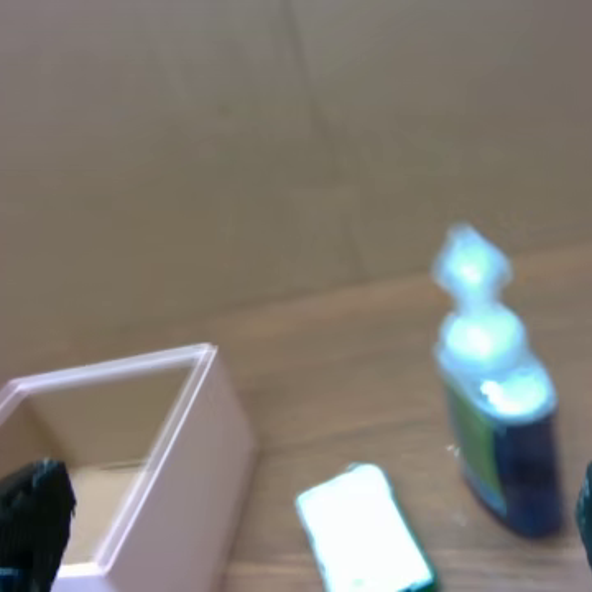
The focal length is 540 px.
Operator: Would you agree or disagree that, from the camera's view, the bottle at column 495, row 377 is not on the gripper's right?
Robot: Disagree.
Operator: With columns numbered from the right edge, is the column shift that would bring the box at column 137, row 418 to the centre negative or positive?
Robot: Negative.
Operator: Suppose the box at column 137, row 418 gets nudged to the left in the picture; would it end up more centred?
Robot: No.
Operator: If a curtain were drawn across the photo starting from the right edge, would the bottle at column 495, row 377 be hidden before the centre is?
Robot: Yes.
